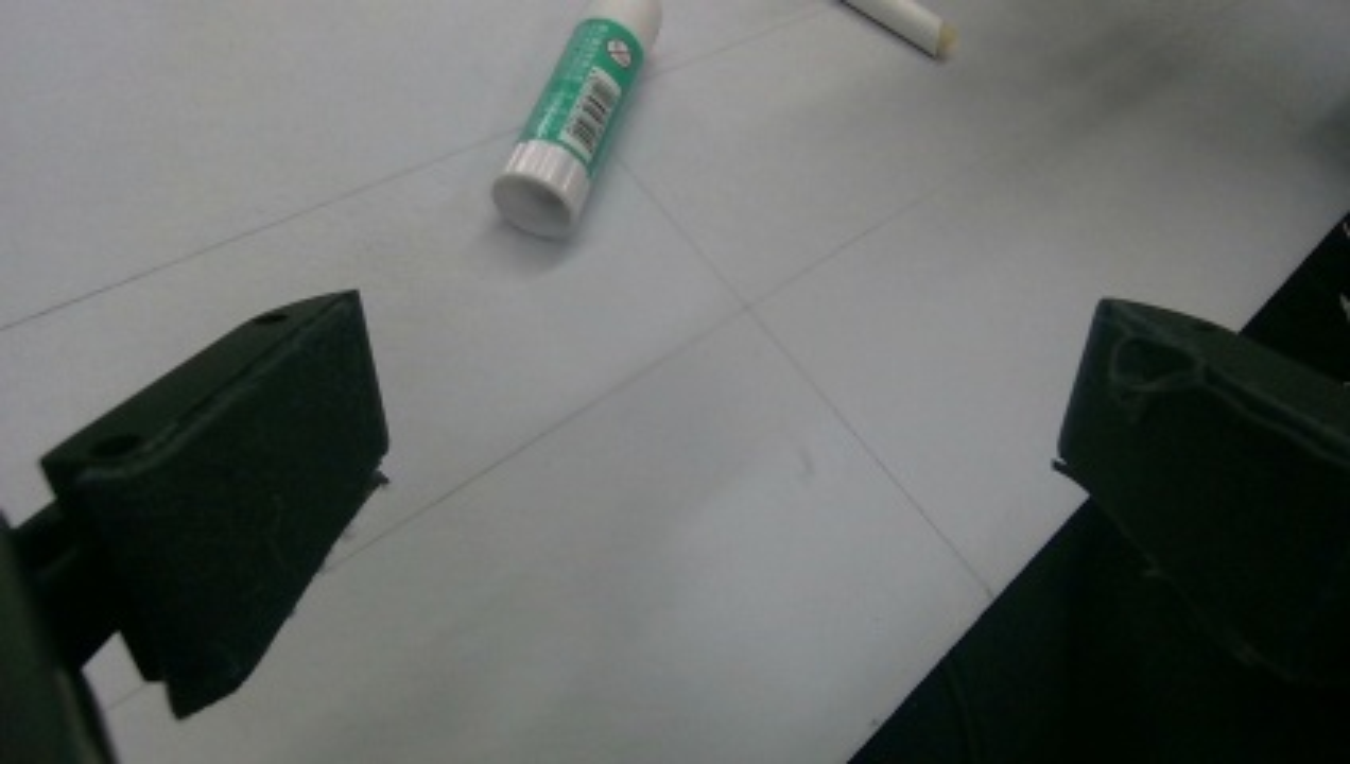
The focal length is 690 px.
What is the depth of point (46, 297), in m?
0.169
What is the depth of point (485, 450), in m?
0.176
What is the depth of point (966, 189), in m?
0.256
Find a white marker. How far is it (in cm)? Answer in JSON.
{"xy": [940, 39], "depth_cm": 27.9}
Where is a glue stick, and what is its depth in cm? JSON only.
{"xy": [542, 189], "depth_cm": 18.9}
